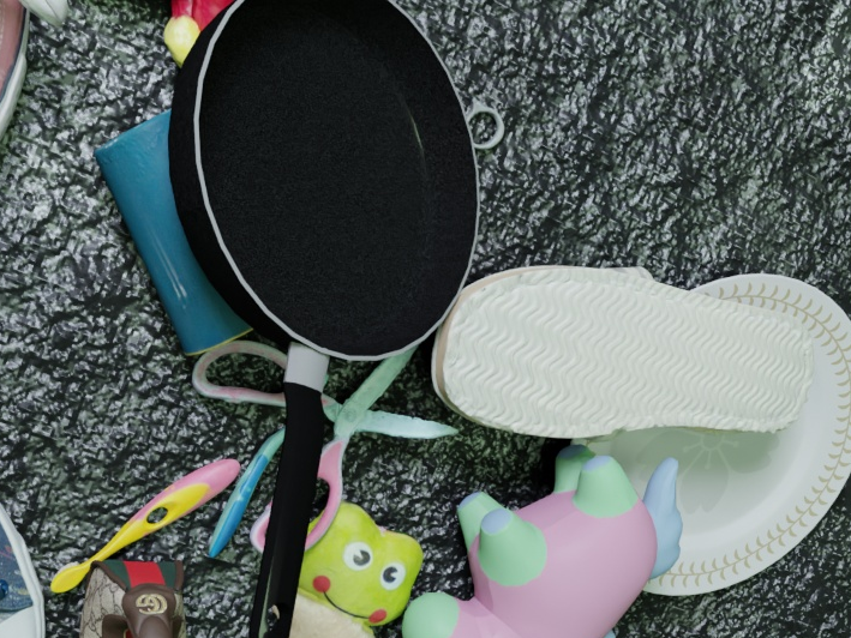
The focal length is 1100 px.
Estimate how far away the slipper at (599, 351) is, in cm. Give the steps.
Opposite edges: (432, 354), (813, 351)
Actual size parallel to the image plane: about 23.9 cm
Apparent size = sqrt((813 - 432)^2 + (354 - 351)^2) = 381 px
Distance = focal length * actual size / apparent size = 1100 * 23.9 / 381 = 69.0 cm
